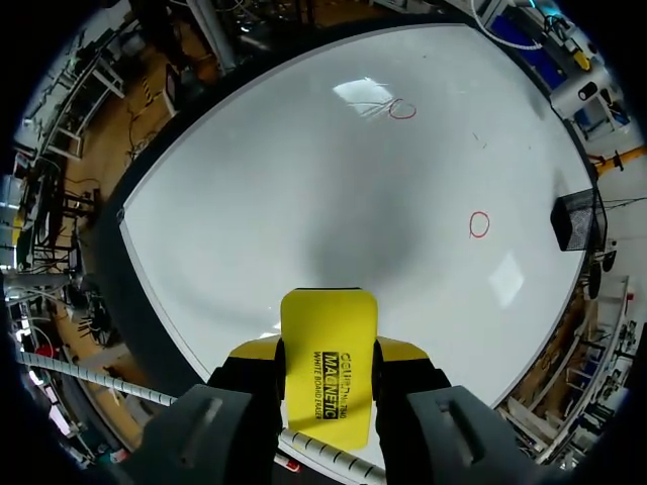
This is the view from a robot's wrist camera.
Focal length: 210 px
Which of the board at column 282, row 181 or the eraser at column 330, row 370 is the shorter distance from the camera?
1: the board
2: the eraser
2
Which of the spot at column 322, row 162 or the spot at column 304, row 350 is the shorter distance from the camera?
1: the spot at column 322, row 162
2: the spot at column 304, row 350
2
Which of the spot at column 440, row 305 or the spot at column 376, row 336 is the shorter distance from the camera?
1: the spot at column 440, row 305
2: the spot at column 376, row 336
2
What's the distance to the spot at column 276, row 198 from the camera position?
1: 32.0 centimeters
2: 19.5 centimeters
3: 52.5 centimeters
2
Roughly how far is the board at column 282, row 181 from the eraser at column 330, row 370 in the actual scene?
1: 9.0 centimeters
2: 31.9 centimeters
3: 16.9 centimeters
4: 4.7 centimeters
3
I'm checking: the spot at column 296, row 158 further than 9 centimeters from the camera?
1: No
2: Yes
2
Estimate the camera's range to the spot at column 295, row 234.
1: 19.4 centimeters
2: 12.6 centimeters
1
